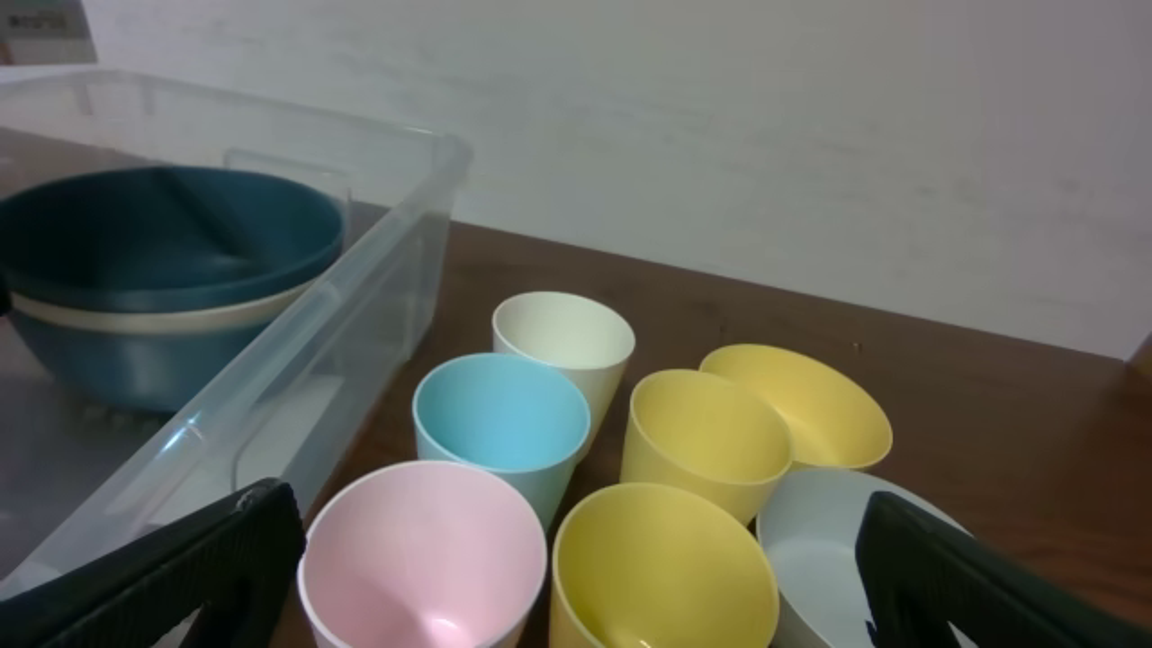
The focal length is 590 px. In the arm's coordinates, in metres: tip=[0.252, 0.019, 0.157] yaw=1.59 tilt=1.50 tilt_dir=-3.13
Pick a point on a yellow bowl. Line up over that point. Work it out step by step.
Yellow bowl: at (837, 422)
Going straight down, the gripper lands: below the picture
Gap right in the picture ≈ 0.197 m
Gap up in the picture ≈ 0.245 m
Picture right, in the arm's axes = (cos(yaw), sin(yaw)) = (cos(1.59), sin(1.59)) = (-0.019, 1.000)
Picture up, in the arm's axes = (-sin(yaw), cos(yaw)) = (-1.000, -0.019)
Move = gap right × picture right + gap up × picture up = 0.197 × (-0.019, 1.000) + 0.245 × (-1.000, -0.019) = (-0.249, 0.192) m
New position = tip + move = (0.252, 0.019) + (-0.249, 0.192) = (0.003, 0.211) m
Distance to move = √((-0.249)² + 0.192²) = 0.314 m
Lined up before moving (within 0.02 m)? 0.314 ≥ 0.02, so no
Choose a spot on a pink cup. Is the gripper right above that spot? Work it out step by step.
Pink cup: at (422, 567)
Going straight down, the gripper lands: below the picture
Gap right in the picture ≈ -0.045 m
Gap up in the picture ≈ 0.092 m
Picture right, in the arm's axes = (cos(yaw), sin(yaw)) = (cos(1.59), sin(1.59)) = (-0.019, 1.000)
Picture up, in the arm's axes = (-sin(yaw), cos(yaw)) = (-1.000, -0.019)
Move = gap right × picture right + gap up × picture up = -0.045 × (-0.019, 1.000) + 0.092 × (-1.000, -0.019) = (-0.091, -0.047) m
New position = tip + move = (0.252, 0.019) + (-0.091, -0.047) = (0.161, -0.028) m
Distance to move = √((-0.091)² + (-0.047)²) = 0.102 m
Lined up (within 0.02 m)? 0.102 ≥ 0.02, so no
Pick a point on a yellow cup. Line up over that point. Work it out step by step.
Yellow cup: at (661, 569)
Going straight down, the gripper lands: below the picture
Gap right in the picture ≈ 0.052 m
Gap up in the picture ≈ 0.094 m
Picture right, in the arm's axes = (cos(yaw), sin(yaw)) = (cos(1.59), sin(1.59)) = (-0.019, 1.000)
Picture up, in the arm's axes = (-sin(yaw), cos(yaw)) = (-1.000, -0.019)
Move = gap right × picture right + gap up × picture up = 0.052 × (-0.019, 1.000) + 0.094 × (-1.000, -0.019) = (-0.095, 0.050) m
New position = tip + move = (0.252, 0.019) + (-0.095, 0.050) = (0.157, 0.069) m
Distance to move = √((-0.095)² + 0.050²) = 0.107 m
Lined up before moving (within 0.02 m)? 0.107 ≥ 0.02, so no
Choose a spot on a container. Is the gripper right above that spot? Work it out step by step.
Container: at (101, 452)
Going straight down, the gripper lands: below the picture
Gap right in the picture ≈ -0.220 m
Gap up in the picture ≈ 0.154 m
Picture right, in the arm's axes = (cos(yaw), sin(yaw)) = (cos(1.59), sin(1.59)) = (-0.019, 1.000)
Picture up, in the arm's axes = (-sin(yaw), cos(yaw)) = (-1.000, -0.019)
Move = gap right × picture right + gap up × picture up = -0.220 × (-0.019, 1.000) + 0.154 × (-1.000, -0.019) = (-0.150, -0.223) m
New position = tip + move = (0.252, 0.019) + (-0.150, -0.223) = (0.102, -0.204) m
Distance to move = √((-0.150)² + (-0.223)²) = 0.269 m
Lined up (within 0.02 m)? 0.269 ≥ 0.02, so no
